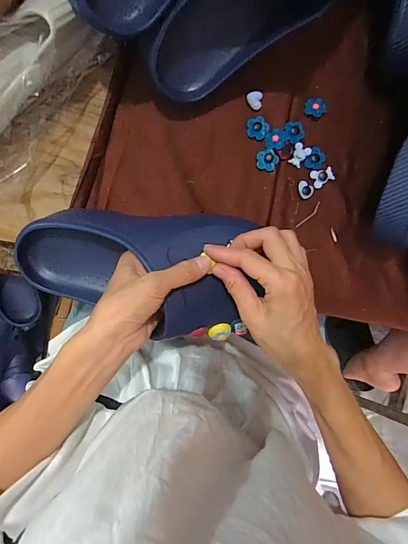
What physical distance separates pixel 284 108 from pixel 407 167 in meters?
0.16

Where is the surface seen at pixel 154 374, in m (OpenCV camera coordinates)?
(-0.058, 0.123, 0.435)

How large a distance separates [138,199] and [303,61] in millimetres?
253

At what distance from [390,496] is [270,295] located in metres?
0.22

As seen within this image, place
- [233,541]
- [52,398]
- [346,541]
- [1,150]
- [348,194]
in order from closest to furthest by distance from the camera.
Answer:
[233,541] → [346,541] → [52,398] → [1,150] → [348,194]

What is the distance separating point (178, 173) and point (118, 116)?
9.0cm

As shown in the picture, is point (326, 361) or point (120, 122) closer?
point (326, 361)

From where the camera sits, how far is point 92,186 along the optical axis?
406mm

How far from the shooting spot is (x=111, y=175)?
1.343 ft

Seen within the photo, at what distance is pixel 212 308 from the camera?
36.1cm

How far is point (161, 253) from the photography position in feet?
1.09

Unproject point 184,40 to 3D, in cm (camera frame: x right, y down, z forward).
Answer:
(-1.9, -23.0, 36.1)

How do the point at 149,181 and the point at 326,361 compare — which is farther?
the point at 149,181

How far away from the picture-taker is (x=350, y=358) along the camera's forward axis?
103.5 centimetres

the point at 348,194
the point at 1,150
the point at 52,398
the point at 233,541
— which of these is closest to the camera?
the point at 233,541

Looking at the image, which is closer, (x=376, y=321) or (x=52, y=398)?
(x=52, y=398)

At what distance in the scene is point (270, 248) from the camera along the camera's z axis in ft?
1.05

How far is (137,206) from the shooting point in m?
0.41

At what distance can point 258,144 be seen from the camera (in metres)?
0.42

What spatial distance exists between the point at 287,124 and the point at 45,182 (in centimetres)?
28.4

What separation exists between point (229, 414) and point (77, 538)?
9.53 inches

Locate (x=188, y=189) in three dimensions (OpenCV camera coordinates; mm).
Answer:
(-18, -96, 422)

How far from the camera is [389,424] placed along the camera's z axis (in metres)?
1.19
